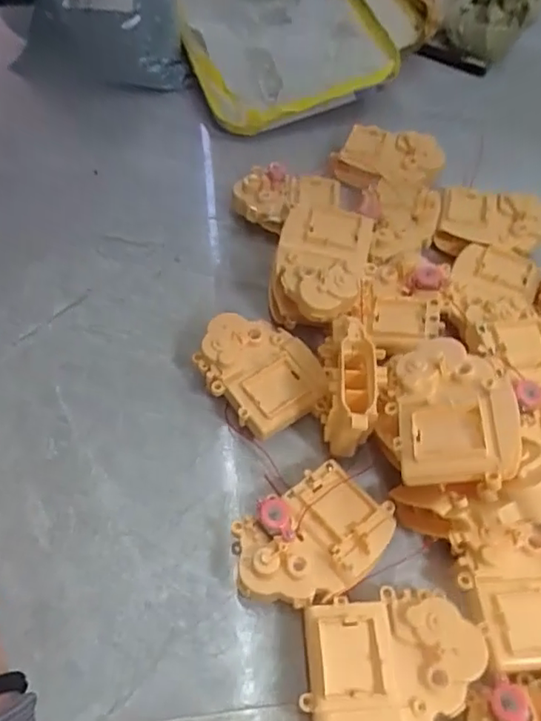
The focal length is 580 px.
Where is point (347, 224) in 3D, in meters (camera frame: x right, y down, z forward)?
(0.060, -0.107, 0.456)

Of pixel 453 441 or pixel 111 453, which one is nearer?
pixel 453 441

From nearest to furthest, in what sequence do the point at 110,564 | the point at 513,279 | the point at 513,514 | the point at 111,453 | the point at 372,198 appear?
1. the point at 513,514
2. the point at 110,564
3. the point at 111,453
4. the point at 513,279
5. the point at 372,198

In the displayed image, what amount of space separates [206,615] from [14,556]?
0.130 metres

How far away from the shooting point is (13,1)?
722 millimetres

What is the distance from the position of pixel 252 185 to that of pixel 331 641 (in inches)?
14.98

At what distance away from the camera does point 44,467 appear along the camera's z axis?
404mm

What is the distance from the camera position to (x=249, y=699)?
33.1 cm

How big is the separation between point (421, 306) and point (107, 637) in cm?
31.6

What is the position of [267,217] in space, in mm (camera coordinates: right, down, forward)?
(-2, -126, 512)

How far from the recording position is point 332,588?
1.112ft

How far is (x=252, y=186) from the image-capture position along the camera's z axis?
526 mm

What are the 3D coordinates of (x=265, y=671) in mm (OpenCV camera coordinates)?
(-3, 185, 339)

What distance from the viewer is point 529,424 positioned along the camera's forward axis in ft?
1.222

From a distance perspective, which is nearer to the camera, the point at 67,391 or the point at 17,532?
the point at 17,532

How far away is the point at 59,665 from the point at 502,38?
79.3cm

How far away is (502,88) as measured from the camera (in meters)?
0.751

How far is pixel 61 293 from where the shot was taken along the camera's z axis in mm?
499

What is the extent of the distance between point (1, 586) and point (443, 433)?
0.942ft

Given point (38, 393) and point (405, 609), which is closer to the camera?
point (405, 609)

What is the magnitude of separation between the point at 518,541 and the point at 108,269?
0.397 meters

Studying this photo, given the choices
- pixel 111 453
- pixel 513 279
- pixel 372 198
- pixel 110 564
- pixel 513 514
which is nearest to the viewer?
pixel 513 514

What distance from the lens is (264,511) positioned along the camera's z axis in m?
0.350
